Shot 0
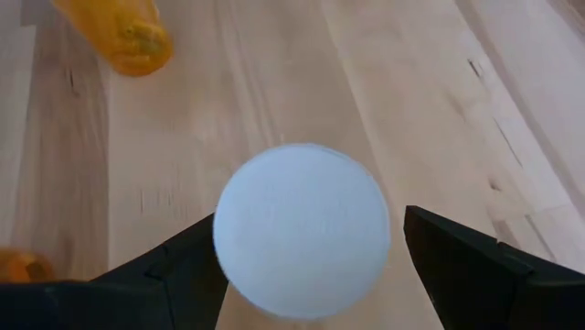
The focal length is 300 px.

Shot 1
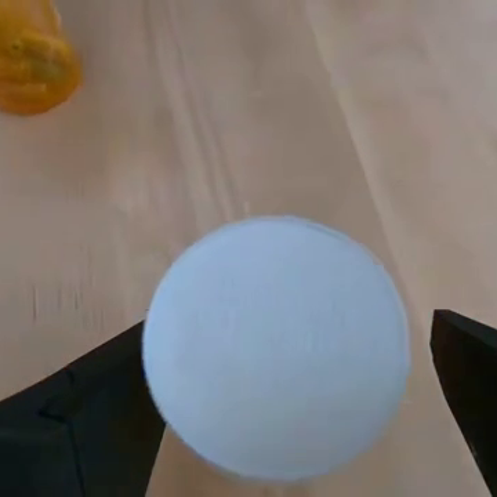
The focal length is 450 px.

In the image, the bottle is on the left.
